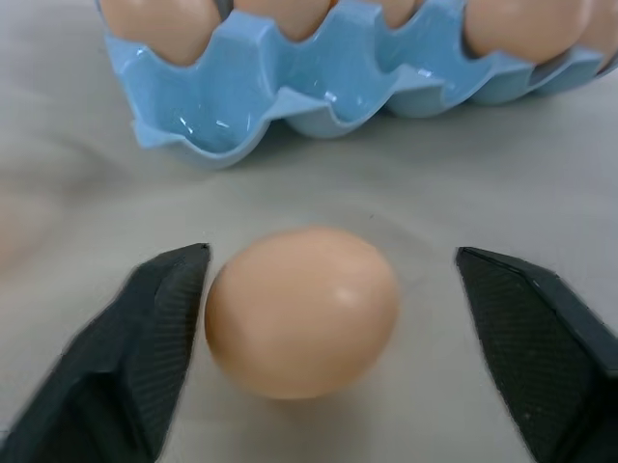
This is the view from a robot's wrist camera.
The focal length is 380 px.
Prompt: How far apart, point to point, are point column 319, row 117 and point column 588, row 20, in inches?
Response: approx. 5.4 inches

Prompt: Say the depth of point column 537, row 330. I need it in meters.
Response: approx. 0.068 meters

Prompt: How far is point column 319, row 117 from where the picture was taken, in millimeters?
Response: approx. 123 millimeters

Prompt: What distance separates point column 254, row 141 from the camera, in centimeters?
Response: approx. 12.0 centimeters

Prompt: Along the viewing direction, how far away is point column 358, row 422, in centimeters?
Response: approx. 8.8 centimeters

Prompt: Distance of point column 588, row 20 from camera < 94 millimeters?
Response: no

